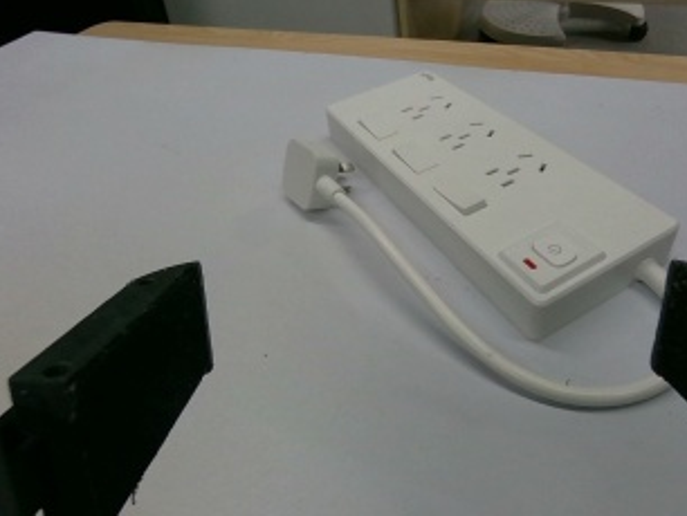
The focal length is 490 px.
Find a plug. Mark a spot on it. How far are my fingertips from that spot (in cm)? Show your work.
Where the fingertips would meet: at (423, 274), depth ≈ 11.2 cm
Plug: at (315, 158), depth ≈ 26.9 cm
Ahead = object depth − fingertip depth = 26.9 − 11.2 = 15.7 cm
Right of the fingertips ≈ -4.7 cm
Down from the fingertips ≈ -5.5 cm
Total distance = √(ahead² + right² + down²) = √(15.7² + (-4.7)² + (-5.5)²) = 17.3 cm
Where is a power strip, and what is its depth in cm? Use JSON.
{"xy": [546, 232], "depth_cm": 22.6}
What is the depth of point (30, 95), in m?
0.47
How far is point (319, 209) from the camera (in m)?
0.29
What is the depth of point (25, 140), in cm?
40.3
